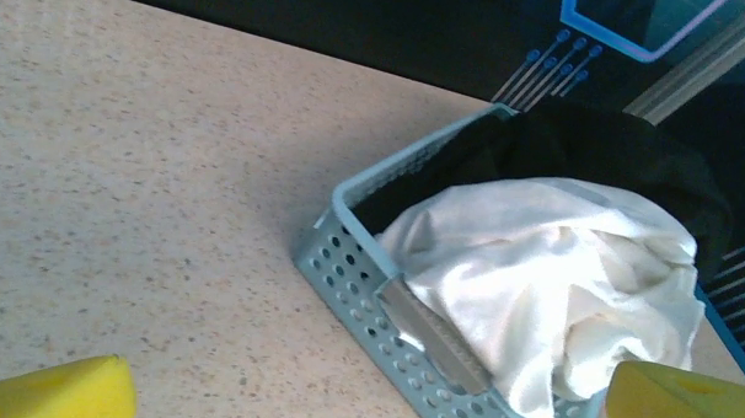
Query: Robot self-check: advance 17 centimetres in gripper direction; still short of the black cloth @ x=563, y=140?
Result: yep
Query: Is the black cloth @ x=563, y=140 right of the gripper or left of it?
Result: right
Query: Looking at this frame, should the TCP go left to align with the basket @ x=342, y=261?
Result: yep
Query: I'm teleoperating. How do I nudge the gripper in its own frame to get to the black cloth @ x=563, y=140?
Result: right 15.3 centimetres; down 5.2 centimetres; forward 29.8 centimetres
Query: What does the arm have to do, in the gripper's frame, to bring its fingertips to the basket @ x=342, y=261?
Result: left 1.8 centimetres; down 9.6 centimetres; forward 18.9 centimetres
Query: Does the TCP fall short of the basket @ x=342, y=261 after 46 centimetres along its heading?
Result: nope
